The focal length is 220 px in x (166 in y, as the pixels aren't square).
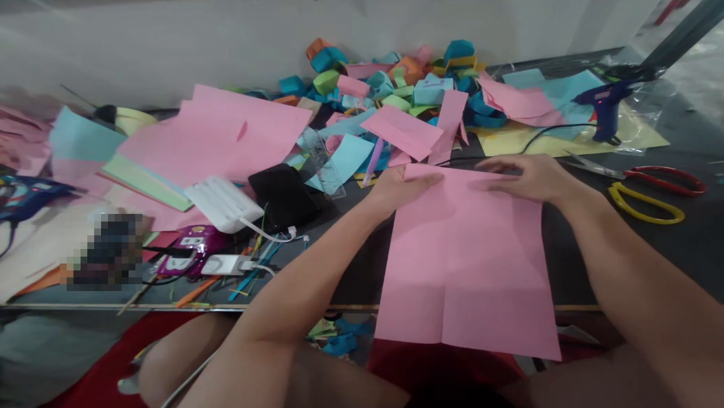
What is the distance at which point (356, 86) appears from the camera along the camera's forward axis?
43.4cm

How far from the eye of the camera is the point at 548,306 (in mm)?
210

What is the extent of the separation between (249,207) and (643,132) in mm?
680

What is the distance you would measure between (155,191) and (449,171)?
0.553m

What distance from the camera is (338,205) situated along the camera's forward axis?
39.2 cm

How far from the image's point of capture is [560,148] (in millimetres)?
336

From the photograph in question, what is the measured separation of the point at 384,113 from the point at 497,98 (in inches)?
8.54

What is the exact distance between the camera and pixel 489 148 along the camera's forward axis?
37.5 cm

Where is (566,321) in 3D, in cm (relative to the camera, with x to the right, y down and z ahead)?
(58.1, 44.6, 49.0)

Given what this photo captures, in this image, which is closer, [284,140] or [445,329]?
[445,329]

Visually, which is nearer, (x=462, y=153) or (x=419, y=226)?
(x=419, y=226)

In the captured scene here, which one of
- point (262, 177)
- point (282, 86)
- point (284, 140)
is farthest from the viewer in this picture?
point (282, 86)

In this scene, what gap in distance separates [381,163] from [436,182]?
15.6cm

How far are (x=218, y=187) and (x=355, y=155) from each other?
24.2cm

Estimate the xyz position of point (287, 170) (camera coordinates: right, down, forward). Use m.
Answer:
(-0.130, -0.079, 0.446)

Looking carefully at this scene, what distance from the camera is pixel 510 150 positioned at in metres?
0.360

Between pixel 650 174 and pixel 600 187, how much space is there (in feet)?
0.276

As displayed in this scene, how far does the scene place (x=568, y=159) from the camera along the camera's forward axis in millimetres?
315

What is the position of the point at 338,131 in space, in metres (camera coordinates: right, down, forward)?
(-0.039, -0.183, 0.457)

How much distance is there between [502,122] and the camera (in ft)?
1.253

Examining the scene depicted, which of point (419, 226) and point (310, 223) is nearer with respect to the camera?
point (419, 226)

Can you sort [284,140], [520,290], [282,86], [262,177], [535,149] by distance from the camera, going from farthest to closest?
1. [282,86]
2. [284,140]
3. [262,177]
4. [535,149]
5. [520,290]

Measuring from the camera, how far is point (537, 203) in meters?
0.274
